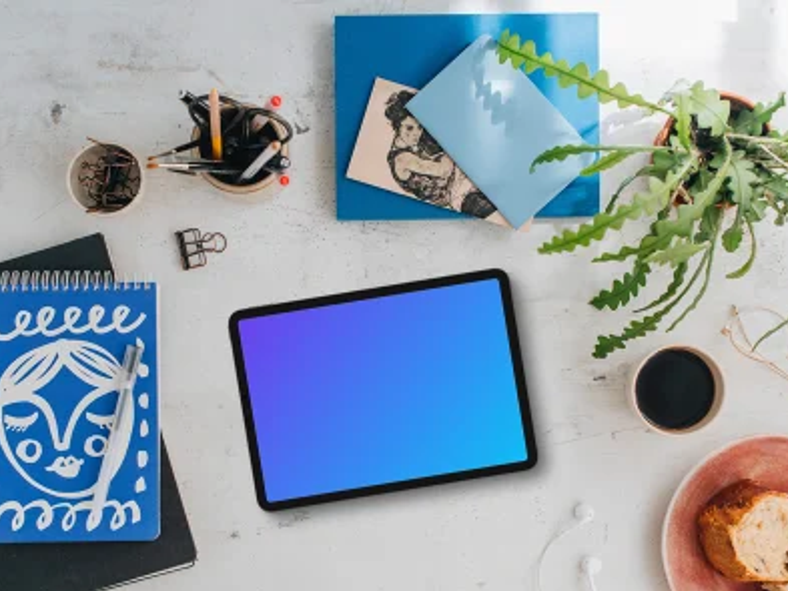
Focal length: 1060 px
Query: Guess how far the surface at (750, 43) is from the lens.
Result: 0.902 meters, roughly.
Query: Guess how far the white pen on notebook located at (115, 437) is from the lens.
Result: 0.886 meters, roughly.
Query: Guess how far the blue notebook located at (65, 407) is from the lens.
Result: 0.890 meters, roughly.
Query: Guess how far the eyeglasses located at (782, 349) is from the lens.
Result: 0.904 meters, roughly.
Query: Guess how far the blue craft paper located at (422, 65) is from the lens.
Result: 0.892 meters, roughly.
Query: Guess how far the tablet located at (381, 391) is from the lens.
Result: 0.903 meters, roughly.
